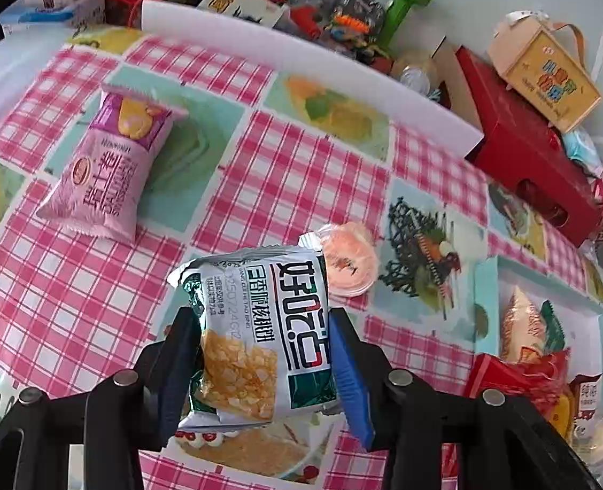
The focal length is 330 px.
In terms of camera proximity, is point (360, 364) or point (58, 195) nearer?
point (360, 364)

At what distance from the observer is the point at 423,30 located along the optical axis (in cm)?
47.7

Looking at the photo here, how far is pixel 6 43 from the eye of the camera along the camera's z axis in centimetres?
20.6

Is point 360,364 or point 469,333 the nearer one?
point 360,364

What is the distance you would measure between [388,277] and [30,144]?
0.284 metres

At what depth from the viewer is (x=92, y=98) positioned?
19.8cm

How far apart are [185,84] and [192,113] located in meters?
0.032

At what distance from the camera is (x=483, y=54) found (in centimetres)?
48.1

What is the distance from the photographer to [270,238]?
0.214 meters

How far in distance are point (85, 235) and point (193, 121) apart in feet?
0.377

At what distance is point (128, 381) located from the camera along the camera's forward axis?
0.231 feet

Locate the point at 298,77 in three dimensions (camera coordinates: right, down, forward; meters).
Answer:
(0.000, -0.156, 0.280)

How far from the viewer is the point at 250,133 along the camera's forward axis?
0.236 metres

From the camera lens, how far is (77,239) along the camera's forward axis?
0.168 meters

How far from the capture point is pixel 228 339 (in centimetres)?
10.6

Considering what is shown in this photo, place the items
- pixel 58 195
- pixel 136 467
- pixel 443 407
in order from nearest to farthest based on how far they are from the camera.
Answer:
pixel 136 467 < pixel 443 407 < pixel 58 195

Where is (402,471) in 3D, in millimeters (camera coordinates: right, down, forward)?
(21, 44, 52)

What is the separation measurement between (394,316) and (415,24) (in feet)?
1.734

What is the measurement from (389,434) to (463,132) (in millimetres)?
346

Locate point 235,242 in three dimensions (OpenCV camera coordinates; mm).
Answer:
(-42, -2, 205)

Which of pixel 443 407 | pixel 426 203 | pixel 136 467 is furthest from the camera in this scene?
pixel 426 203

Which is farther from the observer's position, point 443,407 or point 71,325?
point 71,325

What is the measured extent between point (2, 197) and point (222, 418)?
206 millimetres
